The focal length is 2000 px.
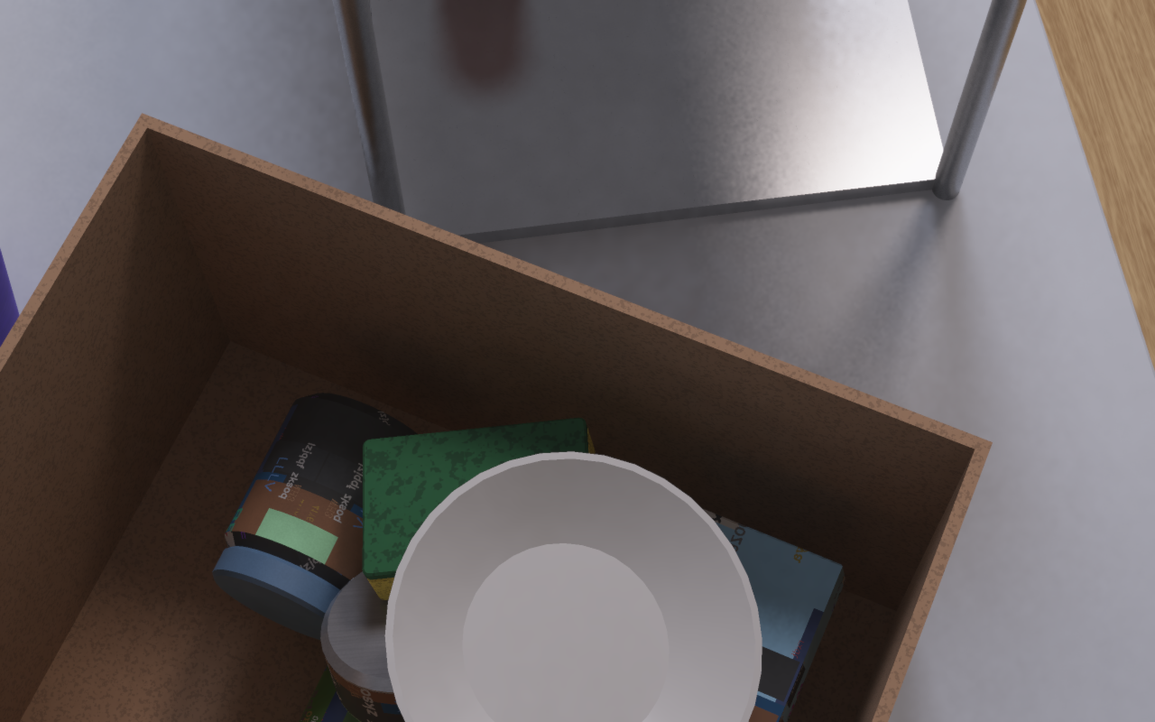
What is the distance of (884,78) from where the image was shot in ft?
3.600

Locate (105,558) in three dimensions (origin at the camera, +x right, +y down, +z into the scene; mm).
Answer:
(-234, 98, 989)

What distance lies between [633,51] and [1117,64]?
1.027m

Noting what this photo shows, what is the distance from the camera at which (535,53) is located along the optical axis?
110.5cm

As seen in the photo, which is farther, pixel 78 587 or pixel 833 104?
pixel 833 104

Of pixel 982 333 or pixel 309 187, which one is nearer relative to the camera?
pixel 309 187

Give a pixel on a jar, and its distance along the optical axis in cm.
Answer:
(304, 513), 89.0 cm

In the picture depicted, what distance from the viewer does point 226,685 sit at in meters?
0.969

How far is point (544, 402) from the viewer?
3.062 feet

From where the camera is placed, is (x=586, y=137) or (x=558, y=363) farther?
(x=586, y=137)

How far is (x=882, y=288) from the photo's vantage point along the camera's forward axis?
1059 millimetres

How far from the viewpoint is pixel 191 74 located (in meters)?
1.114

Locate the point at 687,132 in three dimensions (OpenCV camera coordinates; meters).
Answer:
(0.060, -0.124, 1.084)

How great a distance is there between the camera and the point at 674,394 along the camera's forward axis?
33.93 inches

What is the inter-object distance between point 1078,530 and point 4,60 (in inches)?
25.07

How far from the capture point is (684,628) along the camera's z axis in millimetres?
825

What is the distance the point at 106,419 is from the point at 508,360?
0.189 m

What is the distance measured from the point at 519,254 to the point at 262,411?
6.32 inches
